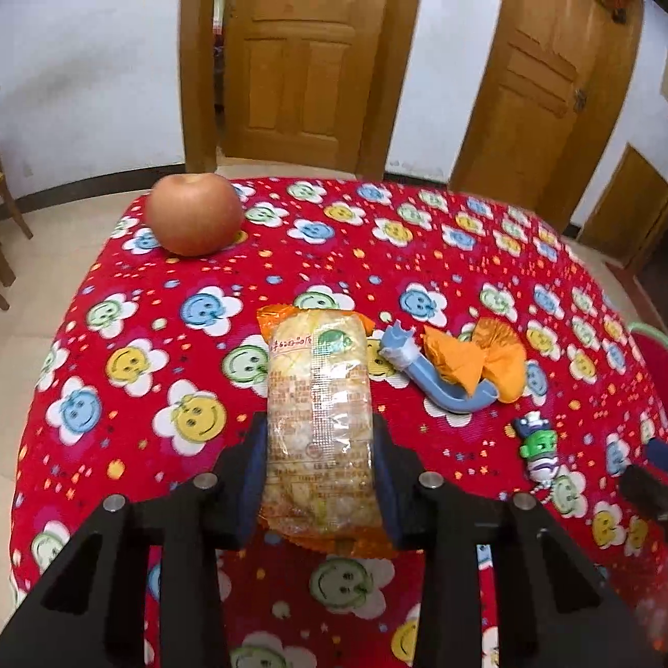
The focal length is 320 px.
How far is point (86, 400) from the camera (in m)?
0.141
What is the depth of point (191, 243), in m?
0.207
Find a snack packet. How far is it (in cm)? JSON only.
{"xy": [319, 411], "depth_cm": 10.8}
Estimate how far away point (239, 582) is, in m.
0.104
